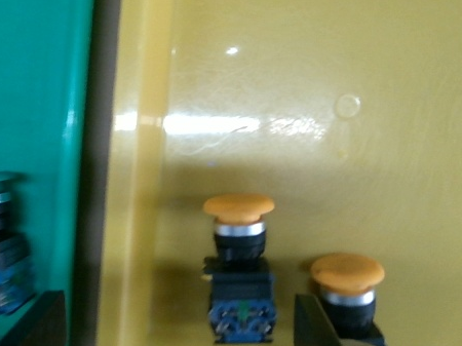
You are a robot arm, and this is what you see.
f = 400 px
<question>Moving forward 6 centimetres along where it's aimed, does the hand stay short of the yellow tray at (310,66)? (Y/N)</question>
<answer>Y</answer>
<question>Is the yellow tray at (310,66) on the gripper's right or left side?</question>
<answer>With the gripper as reference, the yellow tray at (310,66) sits to the right.</answer>
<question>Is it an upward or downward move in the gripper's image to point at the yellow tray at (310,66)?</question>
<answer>In the wrist camera image, pointing straight at the yellow tray at (310,66) requires the gripper to move up.</answer>
